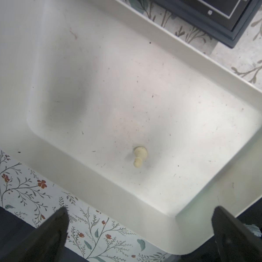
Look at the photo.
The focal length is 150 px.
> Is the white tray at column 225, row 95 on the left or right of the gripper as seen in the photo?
right
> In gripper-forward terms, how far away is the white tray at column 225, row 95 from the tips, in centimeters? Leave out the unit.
7.9
